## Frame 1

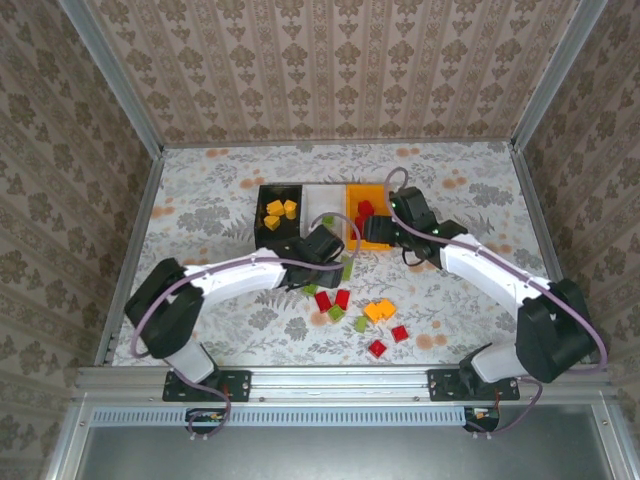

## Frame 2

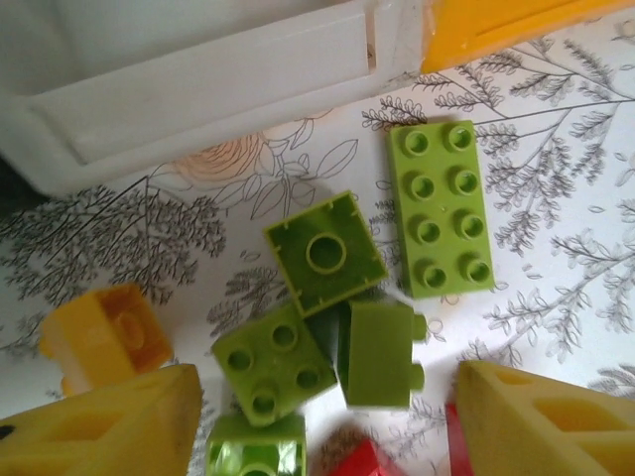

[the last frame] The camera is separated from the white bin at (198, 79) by 10.6 cm.
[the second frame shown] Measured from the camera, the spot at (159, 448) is 7.0 cm away.
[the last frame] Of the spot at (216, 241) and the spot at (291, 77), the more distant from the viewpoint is the spot at (216, 241).
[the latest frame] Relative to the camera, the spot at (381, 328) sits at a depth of 11.7 cm.
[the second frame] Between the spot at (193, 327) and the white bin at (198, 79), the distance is 8.7 cm.
